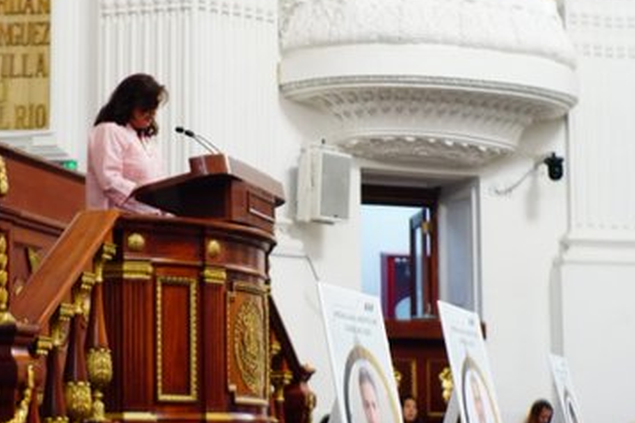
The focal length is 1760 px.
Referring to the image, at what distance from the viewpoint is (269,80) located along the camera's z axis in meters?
13.1

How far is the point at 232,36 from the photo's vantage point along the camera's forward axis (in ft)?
42.4

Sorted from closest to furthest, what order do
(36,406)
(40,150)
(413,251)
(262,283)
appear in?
(36,406)
(262,283)
(40,150)
(413,251)

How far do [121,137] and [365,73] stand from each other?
18.8ft

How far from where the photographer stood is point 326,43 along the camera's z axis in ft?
42.9

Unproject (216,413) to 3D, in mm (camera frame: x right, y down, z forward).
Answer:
(-385, 767, 6713)

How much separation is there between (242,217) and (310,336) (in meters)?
5.82

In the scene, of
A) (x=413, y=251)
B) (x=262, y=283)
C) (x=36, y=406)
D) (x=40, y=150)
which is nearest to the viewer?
(x=36, y=406)

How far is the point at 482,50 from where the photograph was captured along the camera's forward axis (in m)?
13.3

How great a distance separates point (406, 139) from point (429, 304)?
1749mm

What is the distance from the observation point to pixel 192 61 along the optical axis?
41.6ft

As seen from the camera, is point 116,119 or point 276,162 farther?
point 276,162

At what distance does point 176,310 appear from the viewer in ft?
21.8

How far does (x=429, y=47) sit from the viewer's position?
1315 cm

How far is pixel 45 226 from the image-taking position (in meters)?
8.97

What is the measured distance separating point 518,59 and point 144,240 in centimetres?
722

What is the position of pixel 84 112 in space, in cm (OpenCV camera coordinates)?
(-168, -71, 1267)

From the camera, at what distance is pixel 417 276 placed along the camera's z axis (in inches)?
578

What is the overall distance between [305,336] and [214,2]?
253cm

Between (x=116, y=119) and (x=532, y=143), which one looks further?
(x=532, y=143)

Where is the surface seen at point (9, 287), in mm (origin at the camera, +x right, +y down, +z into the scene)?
(-1482, 364, 8491)

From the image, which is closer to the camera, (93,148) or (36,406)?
(36,406)

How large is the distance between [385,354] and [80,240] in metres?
1.20
